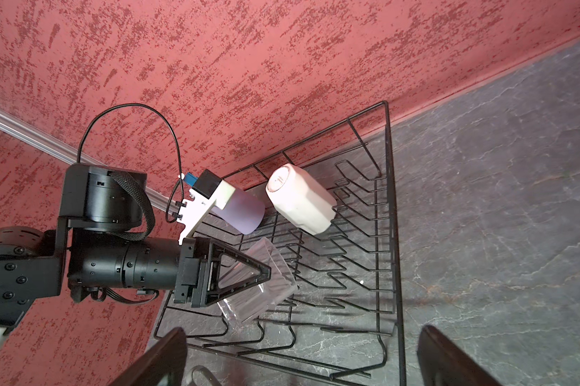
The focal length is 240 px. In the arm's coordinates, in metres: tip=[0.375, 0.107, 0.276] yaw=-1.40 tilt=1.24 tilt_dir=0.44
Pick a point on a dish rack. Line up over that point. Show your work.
Dish rack: pixel (329, 337)
Going straight down, the gripper lands at: (448, 382)
Offset right in the image ≈ -0.141 m
Offset up in the image ≈ 0.060 m
Image right, in the arm's axes = (cos(yaw), sin(yaw)) = (cos(-1.40), sin(-1.40)) = (0.170, -0.985)
Image up, in the arm's axes = (-sin(yaw), cos(yaw)) = (0.985, 0.170)
Move = offset right * image right + offset up * image up = -0.141 * (0.170, -0.985) + 0.060 * (0.985, 0.170) = (0.035, 0.149) m
New position = tip + move = (0.375, 0.107) + (0.035, 0.149) = (0.410, 0.256) m
Length of the move = sqrt(0.035^2 + 0.149^2) = 0.153 m
Lined up to begin with (within 0.02 m)? 0.153 >= 0.02, so no
